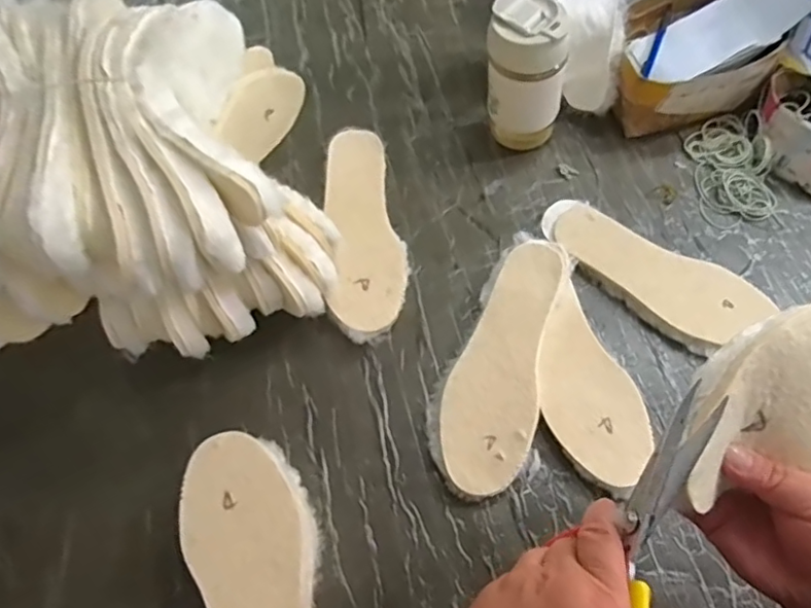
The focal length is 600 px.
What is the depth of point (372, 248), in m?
0.649
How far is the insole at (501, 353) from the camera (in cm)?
58.8
